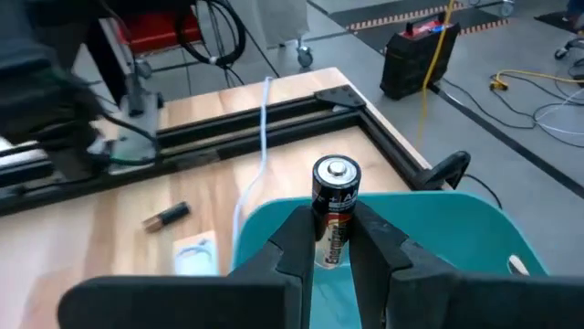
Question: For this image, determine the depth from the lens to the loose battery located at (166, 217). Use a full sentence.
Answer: The depth at the loose battery located at (166, 217) is 31.9 centimetres.

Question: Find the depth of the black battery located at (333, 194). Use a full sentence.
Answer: From the viewpoint of this photo, the black battery located at (333, 194) is 8.7 centimetres away.

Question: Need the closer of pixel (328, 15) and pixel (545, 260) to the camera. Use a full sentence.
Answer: Of pixel (545, 260) and pixel (328, 15), the one nearer the lens is pixel (545, 260).

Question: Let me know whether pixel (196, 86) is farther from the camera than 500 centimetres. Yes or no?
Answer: No

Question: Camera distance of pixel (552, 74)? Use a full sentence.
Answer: From where the picture was taken, pixel (552, 74) is about 219.1 centimetres away.

